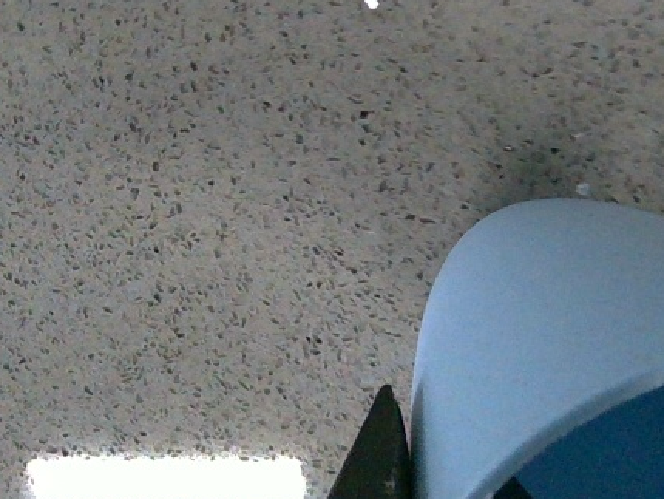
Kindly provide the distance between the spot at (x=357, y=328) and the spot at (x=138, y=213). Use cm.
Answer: 7.7 cm
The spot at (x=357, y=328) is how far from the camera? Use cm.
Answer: 18.9 cm
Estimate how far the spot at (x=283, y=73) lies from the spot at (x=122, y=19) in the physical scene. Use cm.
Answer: 5.2 cm
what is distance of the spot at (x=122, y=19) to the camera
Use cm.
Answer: 18.9 cm
